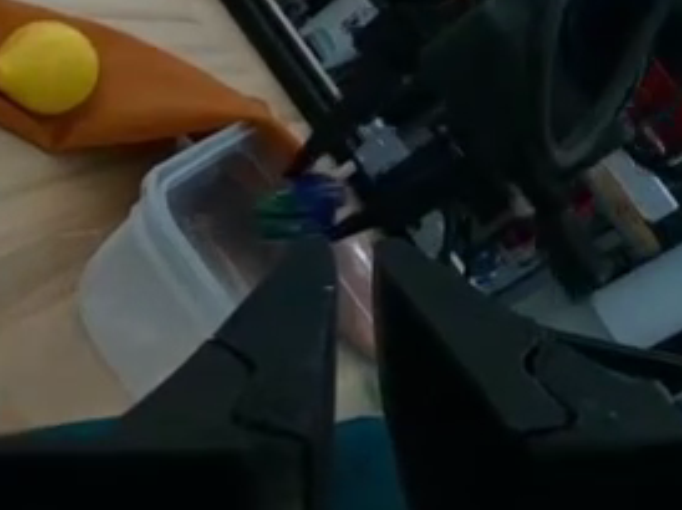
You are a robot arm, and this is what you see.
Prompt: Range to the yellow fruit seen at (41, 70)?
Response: Somewhere near 365 mm.

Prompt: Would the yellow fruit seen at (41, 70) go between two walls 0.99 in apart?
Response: No.

